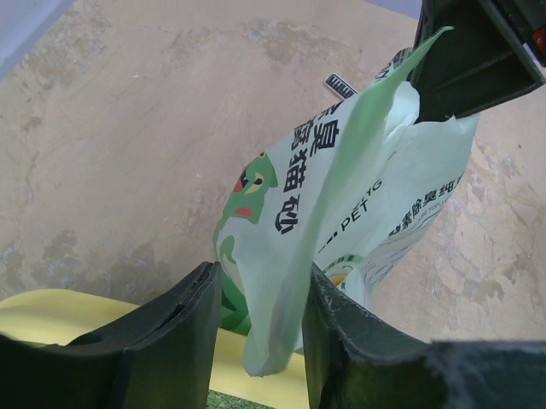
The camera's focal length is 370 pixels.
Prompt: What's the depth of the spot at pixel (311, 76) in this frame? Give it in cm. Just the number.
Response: 50.5

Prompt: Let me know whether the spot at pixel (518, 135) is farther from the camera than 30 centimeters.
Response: yep

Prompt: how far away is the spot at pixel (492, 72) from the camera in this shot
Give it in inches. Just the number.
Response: 7.5

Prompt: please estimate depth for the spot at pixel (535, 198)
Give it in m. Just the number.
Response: 0.457

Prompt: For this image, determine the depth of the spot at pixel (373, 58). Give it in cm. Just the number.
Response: 53.0

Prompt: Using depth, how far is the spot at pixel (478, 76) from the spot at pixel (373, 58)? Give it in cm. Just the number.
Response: 36.7

